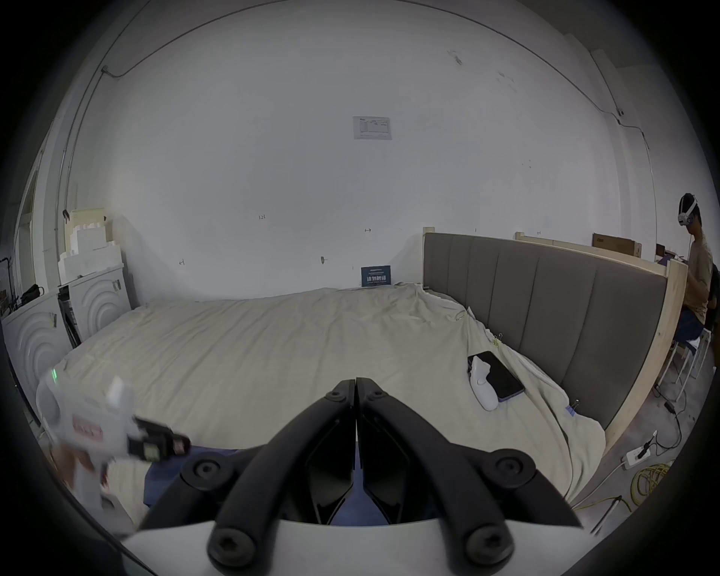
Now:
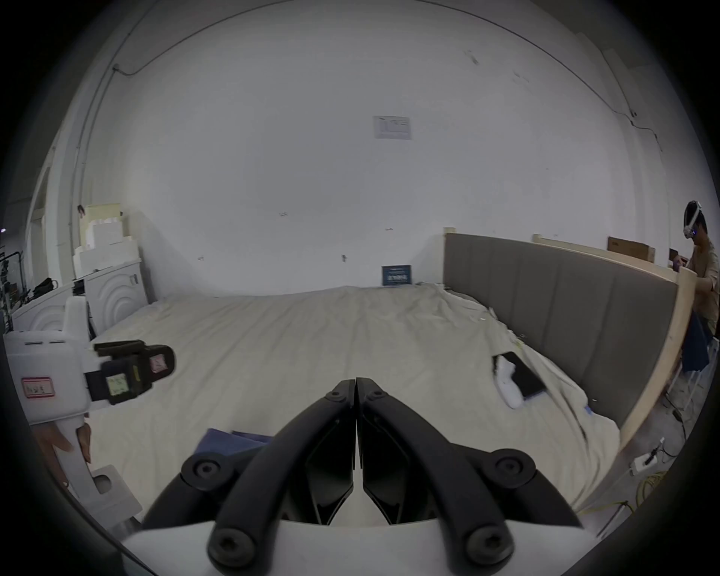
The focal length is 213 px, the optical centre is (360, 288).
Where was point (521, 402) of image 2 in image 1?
[497, 404]
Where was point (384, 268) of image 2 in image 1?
[363, 269]
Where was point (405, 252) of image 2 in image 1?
[385, 252]
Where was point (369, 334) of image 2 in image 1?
[343, 336]
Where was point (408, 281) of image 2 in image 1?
[388, 282]
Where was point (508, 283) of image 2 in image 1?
[485, 282]
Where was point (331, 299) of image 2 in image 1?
[309, 301]
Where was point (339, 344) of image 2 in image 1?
[312, 347]
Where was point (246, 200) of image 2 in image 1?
[225, 203]
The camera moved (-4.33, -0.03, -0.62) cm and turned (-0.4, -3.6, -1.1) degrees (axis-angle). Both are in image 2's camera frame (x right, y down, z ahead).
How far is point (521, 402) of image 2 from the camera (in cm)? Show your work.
Same point in image 1: (497, 404)
Lens distortion: too large to triangulate
Estimated depth ~ 31.7 cm
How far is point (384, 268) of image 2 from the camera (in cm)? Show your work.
Same point in image 1: (363, 269)
Lens distortion: small
With the camera's turn undone = (363, 269) rotated by (0.4, 3.6, 1.1) degrees = (377, 268)
Shift in x = 377 - 384 = -7 px, too small to triangulate
Estimated depth ~ 124.4 cm
